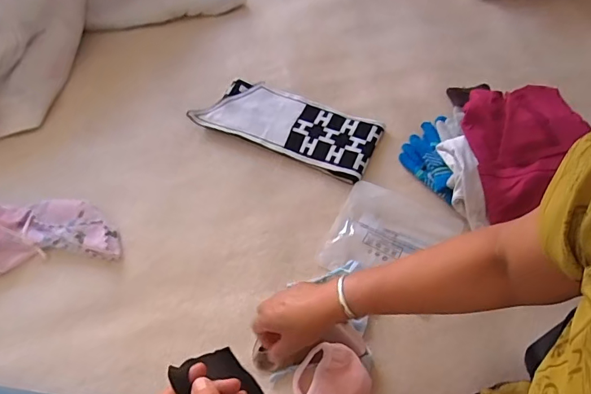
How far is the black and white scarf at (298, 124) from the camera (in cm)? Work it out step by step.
Edge pixels: (189, 111), (363, 176)
Physical span ~ 31.1 cm
Span in pixels = sqrt((363 - 189)**2 + (176 - 111)**2) = 186 px
Focal length ~ 450 px
Distance = focal length * physical span / span in pixels = 450 * 31.1 / 186 = 75.2 cm
